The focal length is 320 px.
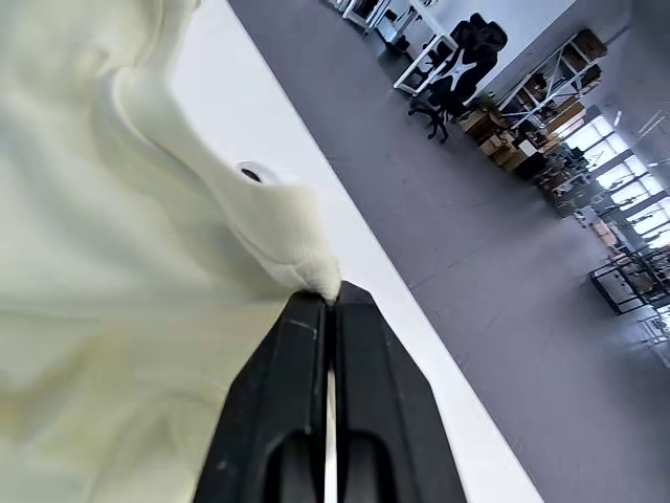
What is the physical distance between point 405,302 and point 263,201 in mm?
338

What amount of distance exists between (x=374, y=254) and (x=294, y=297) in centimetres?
34.2

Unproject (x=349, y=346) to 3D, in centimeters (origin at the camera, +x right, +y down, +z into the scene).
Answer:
(0.3, 1.6, 6.7)

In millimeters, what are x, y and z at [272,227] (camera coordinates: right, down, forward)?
(-17, -11, 85)

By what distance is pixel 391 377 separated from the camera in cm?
6.2

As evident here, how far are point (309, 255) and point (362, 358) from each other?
3.0 cm

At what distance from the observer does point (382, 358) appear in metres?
0.065

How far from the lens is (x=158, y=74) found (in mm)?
158

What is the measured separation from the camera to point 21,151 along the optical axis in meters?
0.151

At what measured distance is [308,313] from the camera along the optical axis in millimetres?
75

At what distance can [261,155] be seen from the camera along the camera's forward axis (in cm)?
38.0

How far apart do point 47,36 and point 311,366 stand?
22.3 cm

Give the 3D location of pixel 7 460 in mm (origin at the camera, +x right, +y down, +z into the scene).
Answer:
(-142, 83, 133)

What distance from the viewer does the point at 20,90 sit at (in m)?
0.157

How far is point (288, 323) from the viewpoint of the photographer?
7.2cm

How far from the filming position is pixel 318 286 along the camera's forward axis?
80mm

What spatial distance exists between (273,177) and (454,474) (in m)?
0.359
